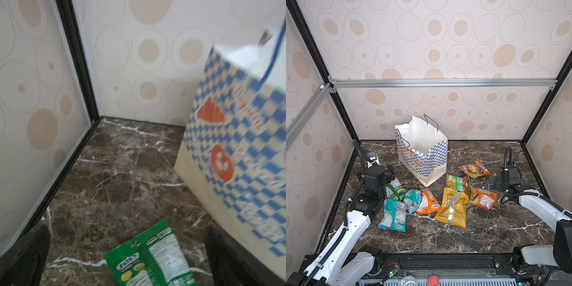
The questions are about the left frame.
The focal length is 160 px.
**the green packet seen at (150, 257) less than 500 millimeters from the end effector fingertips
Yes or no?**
Yes

